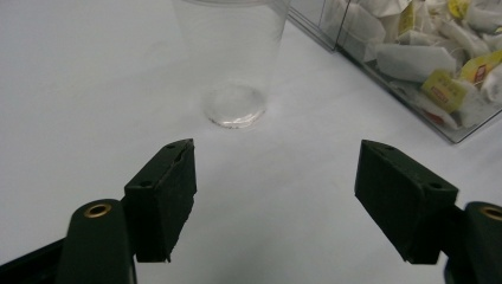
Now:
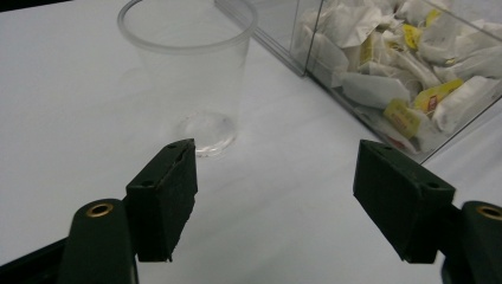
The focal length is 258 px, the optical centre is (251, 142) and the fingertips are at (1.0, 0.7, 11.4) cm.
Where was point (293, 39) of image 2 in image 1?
[323, 13]
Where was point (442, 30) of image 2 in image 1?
out of view
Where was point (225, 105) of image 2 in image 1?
[256, 78]
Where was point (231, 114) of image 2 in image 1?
[261, 86]
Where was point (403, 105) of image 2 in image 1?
[446, 76]
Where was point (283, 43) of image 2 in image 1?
[312, 17]
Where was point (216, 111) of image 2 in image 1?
[245, 84]
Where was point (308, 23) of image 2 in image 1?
out of view
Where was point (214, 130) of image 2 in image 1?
[244, 103]
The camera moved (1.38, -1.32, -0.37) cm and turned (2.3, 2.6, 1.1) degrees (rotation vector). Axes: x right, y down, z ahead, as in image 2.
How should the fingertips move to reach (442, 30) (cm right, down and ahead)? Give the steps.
Match in image 1: out of view, so can't triangulate
Depth ≈ 16.7 cm
Right of the camera ≈ 12.6 cm
Down from the camera ≈ -7.3 cm
Offset = (right, down, depth) - fingertips = (12.6, -7.3, 16.7) - (1.0, 0.7, 11.4) = (11.6, -8.0, 5.3) cm
Would closing now pinch that exact spot? no
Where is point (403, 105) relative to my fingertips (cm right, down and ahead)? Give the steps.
Match in image 1: (446, 76)
Lens distortion: small
Corrected for the turn = (446, 76) rotated by (-2.3, -2.6, -1.1) degrees = (425, 85)
Disparity in x = 425 - 403 = 22 px
Pixels from centre = 425 - 251 = 174 px
Depth = (focal length * move right - pixels from centre * move ahead) / disparity = (258 * 1.38 - 174 * (-0.37)) / 22 = (356.04 - (-64.38)) / 22 = 420.42 / 22 = 19.1 cm
Right of the camera ≈ 11.4 cm
Down from the camera ≈ -2.7 cm
Offset = (right, down, depth) - fingertips = (11.4, -2.7, 19.1) - (1.0, 0.7, 11.4) = (10.4, -3.4, 7.7) cm
Would closing now pinch that exact spot? no
